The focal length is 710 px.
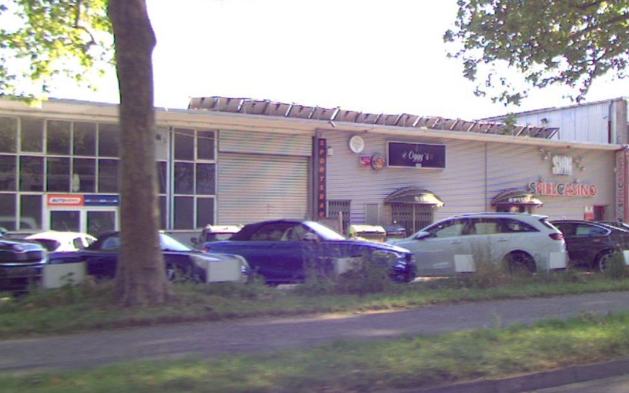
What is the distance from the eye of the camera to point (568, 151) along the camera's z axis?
34.0 meters

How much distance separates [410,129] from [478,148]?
12.3 feet

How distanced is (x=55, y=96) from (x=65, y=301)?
52.8ft

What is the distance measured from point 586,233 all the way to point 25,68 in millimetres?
13039

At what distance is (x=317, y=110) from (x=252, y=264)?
1615 centimetres

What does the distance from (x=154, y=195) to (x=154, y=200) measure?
0.09 meters

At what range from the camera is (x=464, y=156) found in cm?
3085

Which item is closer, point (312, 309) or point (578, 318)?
point (578, 318)

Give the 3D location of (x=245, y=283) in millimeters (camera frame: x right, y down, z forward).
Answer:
(-996, 1222, 10401)

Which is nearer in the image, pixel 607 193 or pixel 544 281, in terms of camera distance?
pixel 544 281

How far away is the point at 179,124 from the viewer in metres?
26.7

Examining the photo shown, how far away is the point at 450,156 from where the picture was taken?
30.5 meters

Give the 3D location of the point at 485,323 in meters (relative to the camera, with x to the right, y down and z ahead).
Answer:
(1.83, 1.29, 7.46)

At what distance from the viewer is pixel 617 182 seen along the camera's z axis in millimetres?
35024

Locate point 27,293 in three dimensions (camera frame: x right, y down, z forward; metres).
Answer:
(-3.54, 1.15, 8.94)

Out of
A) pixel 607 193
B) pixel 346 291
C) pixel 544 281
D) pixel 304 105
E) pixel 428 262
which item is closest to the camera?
pixel 346 291

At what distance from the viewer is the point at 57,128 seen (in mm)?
26849

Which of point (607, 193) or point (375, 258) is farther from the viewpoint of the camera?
point (607, 193)

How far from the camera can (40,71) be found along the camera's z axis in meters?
15.1

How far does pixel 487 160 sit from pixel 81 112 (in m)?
17.2

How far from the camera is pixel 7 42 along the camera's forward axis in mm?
14691

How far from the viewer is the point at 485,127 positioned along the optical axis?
30.8 metres

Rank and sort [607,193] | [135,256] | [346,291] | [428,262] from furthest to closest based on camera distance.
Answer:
[607,193]
[428,262]
[346,291]
[135,256]
